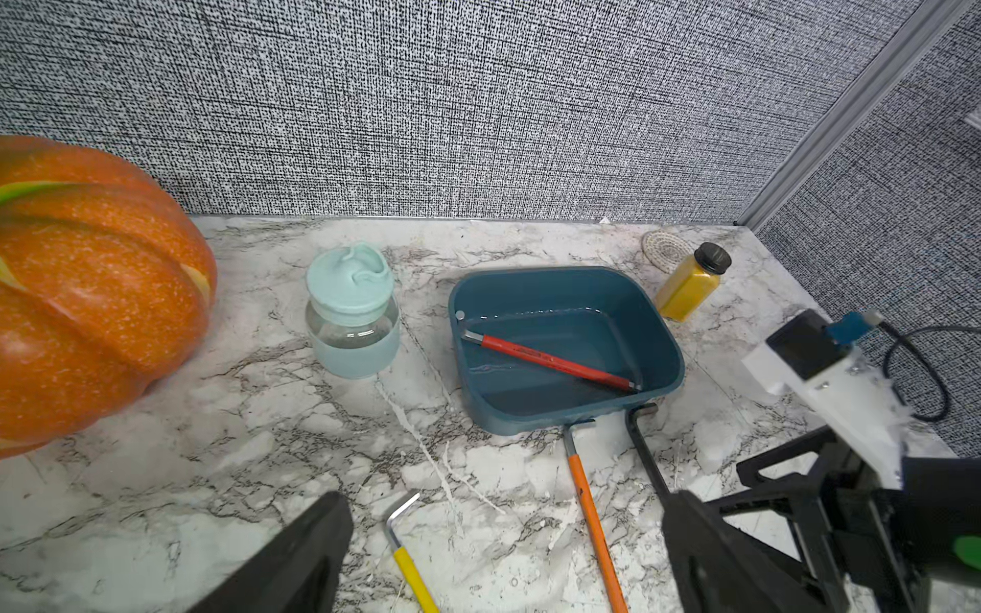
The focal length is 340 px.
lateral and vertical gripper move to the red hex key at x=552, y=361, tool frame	5.7 cm right, then 12.9 cm down
